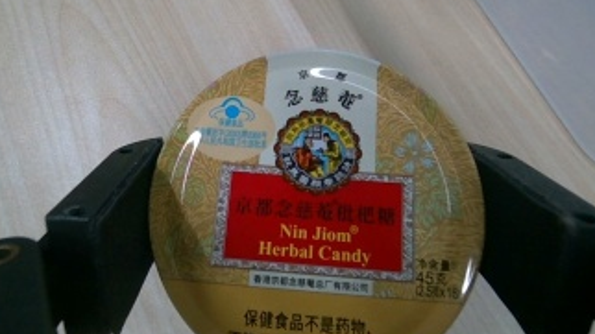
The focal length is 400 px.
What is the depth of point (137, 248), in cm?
7.9
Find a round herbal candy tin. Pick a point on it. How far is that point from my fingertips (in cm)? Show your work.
Where the fingertips would meet: at (298, 163), depth ≈ 11.2 cm
Round herbal candy tin: at (318, 198), depth ≈ 7.7 cm
Forward = object depth − fingertip depth = 7.7 − 11.2 = -3.5 cm
Right of the fingertips ≈ 0.1 cm
Down from the fingertips ≈ 0.4 cm
Straight-line distance = √(forward² + right² + down²) = √((-3.5)² + 0.1² + 0.4²) = 3.5 cm
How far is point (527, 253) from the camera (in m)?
0.071
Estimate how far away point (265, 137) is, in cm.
8.0
